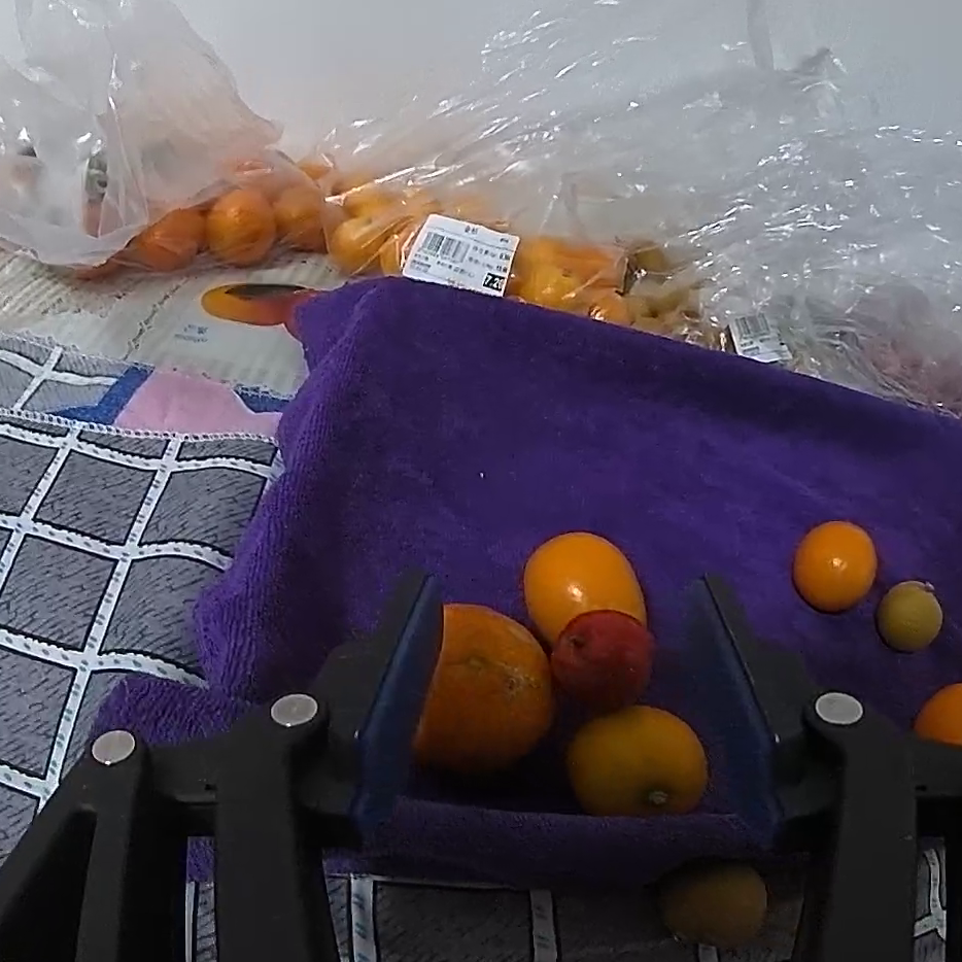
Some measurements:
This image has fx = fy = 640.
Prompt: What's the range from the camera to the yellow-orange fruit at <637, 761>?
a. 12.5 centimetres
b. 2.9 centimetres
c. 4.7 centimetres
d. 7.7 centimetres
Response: a

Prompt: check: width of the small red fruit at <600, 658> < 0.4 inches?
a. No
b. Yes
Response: a

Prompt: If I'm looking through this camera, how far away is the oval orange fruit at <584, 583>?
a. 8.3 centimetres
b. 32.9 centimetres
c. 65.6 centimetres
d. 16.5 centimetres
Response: d

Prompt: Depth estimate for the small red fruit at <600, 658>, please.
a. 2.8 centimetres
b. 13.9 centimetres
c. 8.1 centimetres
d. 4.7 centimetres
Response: b

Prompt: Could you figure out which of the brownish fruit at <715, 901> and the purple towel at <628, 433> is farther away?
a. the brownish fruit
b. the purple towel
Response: b

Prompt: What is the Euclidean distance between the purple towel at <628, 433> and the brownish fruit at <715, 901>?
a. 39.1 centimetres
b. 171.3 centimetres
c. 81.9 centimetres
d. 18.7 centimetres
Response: d

